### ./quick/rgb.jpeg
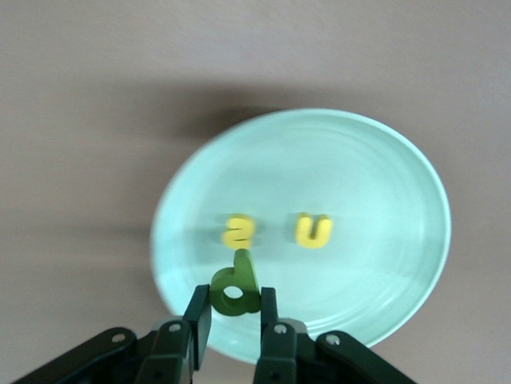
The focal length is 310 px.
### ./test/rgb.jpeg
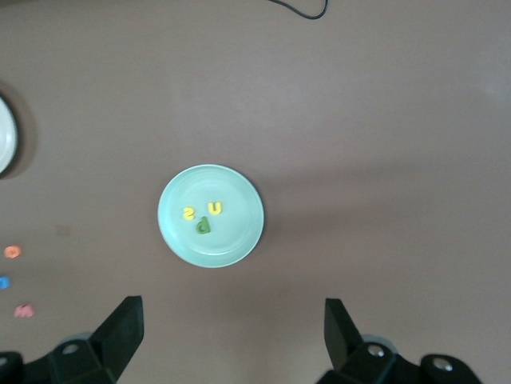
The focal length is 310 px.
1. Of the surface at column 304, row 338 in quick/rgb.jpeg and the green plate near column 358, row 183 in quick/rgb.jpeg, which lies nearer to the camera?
The surface at column 304, row 338 in quick/rgb.jpeg.
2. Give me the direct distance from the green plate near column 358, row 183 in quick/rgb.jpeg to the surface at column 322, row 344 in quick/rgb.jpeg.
12.9 cm.
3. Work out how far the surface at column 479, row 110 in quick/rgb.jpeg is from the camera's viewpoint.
20.3 cm.
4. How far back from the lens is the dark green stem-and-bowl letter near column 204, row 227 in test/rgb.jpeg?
59.9 cm.
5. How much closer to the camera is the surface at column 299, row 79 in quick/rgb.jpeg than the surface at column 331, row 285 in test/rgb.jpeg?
41.7 cm.
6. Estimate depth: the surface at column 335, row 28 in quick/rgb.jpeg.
18.2 cm.
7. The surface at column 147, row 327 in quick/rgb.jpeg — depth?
25.8 cm.
